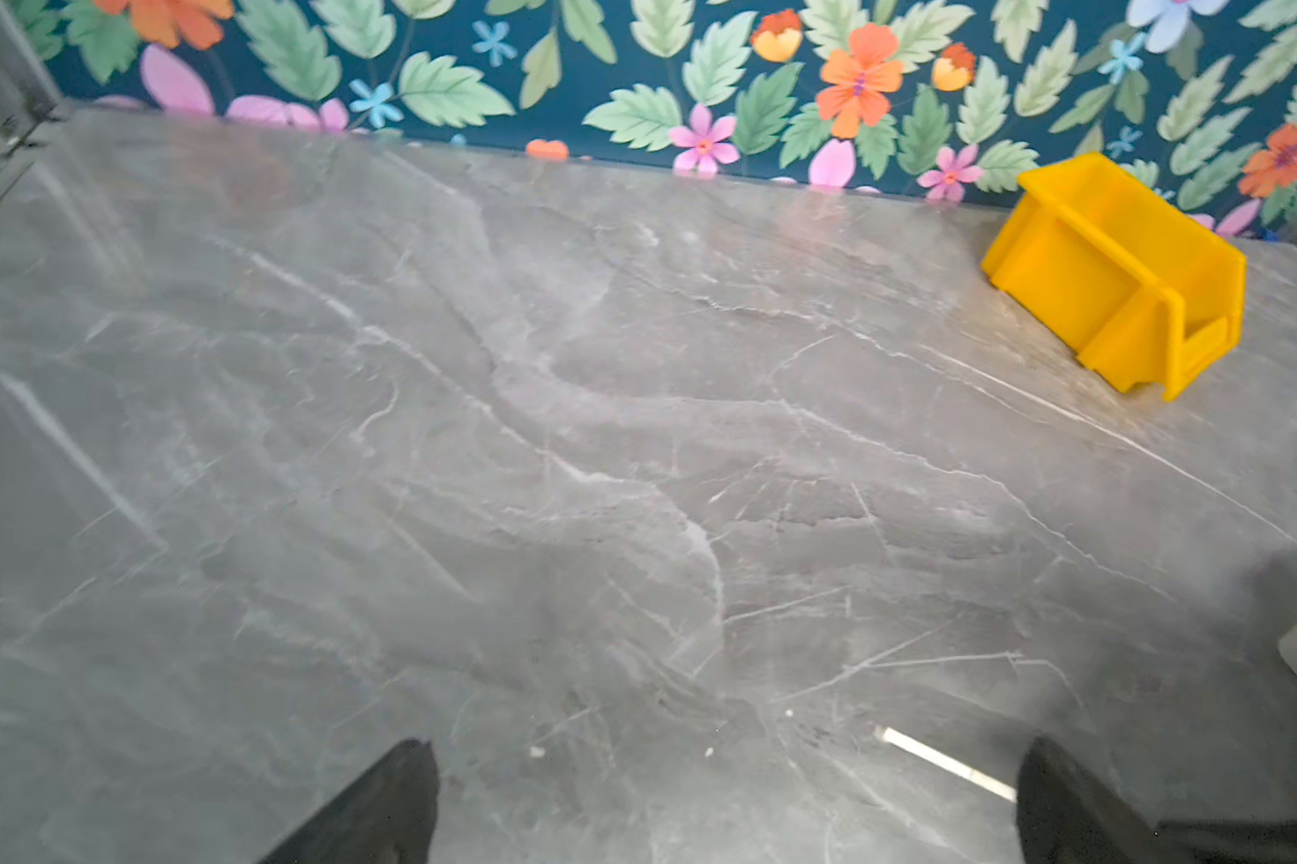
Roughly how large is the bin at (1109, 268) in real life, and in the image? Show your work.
Real span ≈ 18.7 cm
Opposite edges: (1017, 206), (1226, 354)
Span in pixels = √((1226 − 1017)² + (354 − 206)²) = 256 px
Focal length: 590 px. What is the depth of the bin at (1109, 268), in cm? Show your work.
Distance = focal length × real span ÷ span in pixels = 590 × 18.7 ÷ 256 = 43.1 cm
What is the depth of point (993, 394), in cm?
42.3
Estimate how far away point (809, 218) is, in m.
0.499
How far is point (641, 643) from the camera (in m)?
0.272
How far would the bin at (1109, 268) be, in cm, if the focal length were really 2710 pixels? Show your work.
Distance = focal length × real span ÷ span in pixels = 2710 × 18.7 ÷ 256 = 198.0 cm
